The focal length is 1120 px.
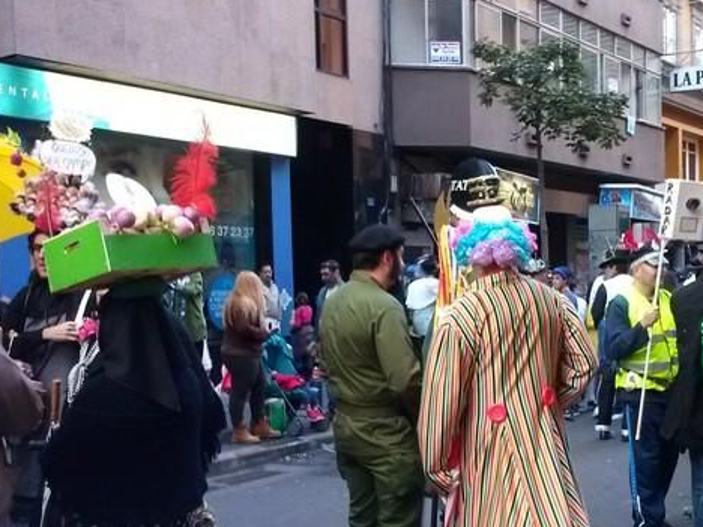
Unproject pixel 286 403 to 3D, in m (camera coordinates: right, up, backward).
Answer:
(-0.67, -1.43, -11.47)

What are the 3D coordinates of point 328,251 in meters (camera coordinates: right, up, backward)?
(-0.39, 0.20, -18.99)

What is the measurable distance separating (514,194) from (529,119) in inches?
422

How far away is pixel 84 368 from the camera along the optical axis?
398 centimetres

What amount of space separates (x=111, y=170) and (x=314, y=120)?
15.7 feet

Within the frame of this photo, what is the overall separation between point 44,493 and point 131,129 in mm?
9597

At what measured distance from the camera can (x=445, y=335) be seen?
14.3 feet

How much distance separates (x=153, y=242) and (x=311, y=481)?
6.05 m

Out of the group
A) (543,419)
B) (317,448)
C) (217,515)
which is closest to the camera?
(543,419)

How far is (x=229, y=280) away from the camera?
1627 cm

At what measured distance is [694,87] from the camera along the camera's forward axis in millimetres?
22162

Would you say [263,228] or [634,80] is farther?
[634,80]

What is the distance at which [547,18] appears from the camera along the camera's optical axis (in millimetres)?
22562

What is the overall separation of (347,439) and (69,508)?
1.39 m

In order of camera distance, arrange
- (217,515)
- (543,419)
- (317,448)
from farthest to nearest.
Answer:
(317,448)
(217,515)
(543,419)

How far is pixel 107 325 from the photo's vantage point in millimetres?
3607

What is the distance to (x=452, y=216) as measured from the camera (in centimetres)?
652

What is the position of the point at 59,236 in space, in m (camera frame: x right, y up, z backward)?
(-0.96, 0.09, -3.74)

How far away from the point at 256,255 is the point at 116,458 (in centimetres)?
1383

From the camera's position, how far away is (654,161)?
27.6 m

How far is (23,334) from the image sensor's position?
17.8 feet

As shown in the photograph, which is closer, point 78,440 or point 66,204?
point 78,440

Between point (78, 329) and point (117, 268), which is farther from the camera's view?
point (78, 329)
